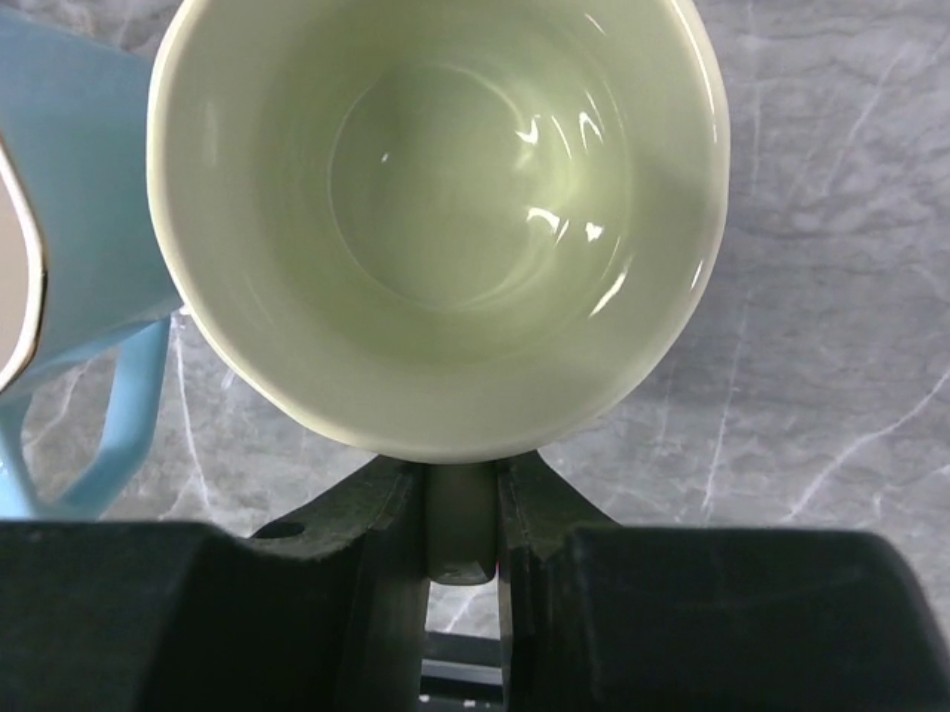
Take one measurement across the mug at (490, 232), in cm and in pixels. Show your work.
True size: about 8.6 cm
Edge pixels: (156, 232), (722, 232)
Apparent size = 722 - 156 = 566 px
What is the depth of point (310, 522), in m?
0.077
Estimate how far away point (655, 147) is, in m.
0.102
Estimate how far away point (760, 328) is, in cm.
20.8
